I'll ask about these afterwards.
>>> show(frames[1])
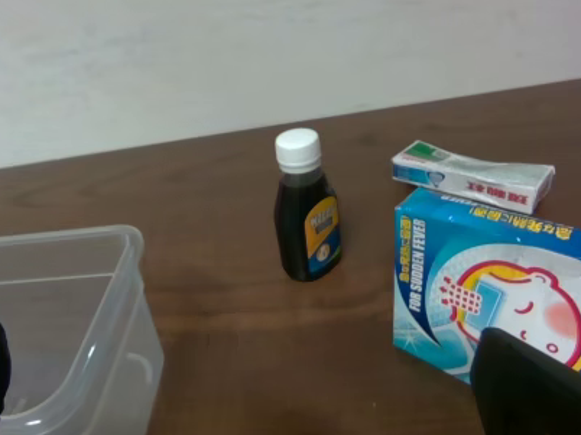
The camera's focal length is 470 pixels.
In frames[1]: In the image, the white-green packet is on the right.
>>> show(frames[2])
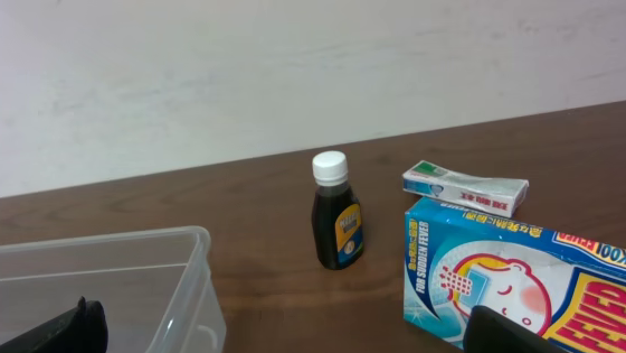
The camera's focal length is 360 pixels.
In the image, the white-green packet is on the right.
